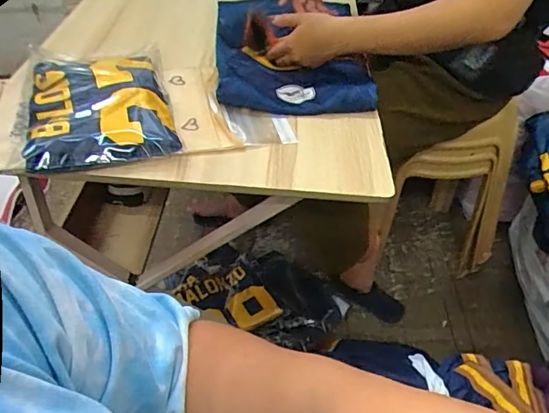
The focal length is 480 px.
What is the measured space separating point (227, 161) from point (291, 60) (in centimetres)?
25.1

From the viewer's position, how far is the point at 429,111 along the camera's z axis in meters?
0.921

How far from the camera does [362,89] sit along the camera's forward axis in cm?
74.9

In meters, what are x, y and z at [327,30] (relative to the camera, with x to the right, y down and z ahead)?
(0.083, -0.273, 0.739)

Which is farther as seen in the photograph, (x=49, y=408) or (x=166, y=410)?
(x=166, y=410)

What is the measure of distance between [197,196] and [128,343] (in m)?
1.187

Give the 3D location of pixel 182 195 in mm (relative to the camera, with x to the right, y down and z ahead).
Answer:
(-280, -34, 1452)

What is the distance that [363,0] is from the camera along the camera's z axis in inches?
56.22

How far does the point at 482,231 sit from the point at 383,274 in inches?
11.07

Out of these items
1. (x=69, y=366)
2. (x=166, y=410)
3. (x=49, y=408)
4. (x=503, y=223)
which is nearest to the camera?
(x=49, y=408)

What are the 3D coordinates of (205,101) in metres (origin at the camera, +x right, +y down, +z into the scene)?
(-0.107, -0.164, 0.743)

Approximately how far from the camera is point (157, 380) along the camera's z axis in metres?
0.290

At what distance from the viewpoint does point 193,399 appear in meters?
0.311

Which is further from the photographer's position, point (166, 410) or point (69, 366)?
point (166, 410)

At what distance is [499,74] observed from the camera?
834mm

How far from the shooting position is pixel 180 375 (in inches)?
12.42

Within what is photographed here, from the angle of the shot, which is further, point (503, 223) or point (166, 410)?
point (503, 223)

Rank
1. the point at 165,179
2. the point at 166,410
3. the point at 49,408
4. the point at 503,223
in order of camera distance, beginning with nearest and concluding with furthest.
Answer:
the point at 49,408
the point at 166,410
the point at 165,179
the point at 503,223

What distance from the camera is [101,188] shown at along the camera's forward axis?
1003 millimetres

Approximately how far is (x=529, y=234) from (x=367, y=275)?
386 millimetres

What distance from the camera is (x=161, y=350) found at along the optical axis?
306 millimetres

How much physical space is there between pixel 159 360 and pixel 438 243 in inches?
49.10

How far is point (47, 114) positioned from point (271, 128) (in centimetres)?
31.3
